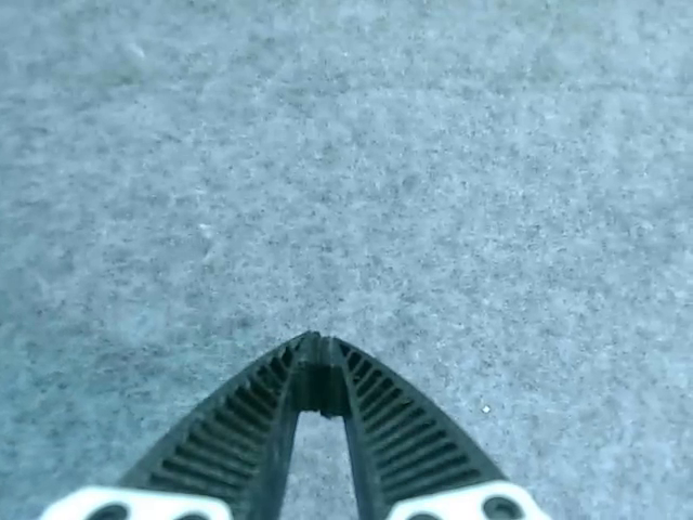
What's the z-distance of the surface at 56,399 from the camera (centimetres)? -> 13.6
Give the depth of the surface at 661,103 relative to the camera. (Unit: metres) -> 0.201
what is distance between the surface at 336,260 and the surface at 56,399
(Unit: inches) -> 3.5
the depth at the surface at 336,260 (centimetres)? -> 16.0
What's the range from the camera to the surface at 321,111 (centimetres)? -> 17.3
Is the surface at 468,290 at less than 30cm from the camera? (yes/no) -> yes
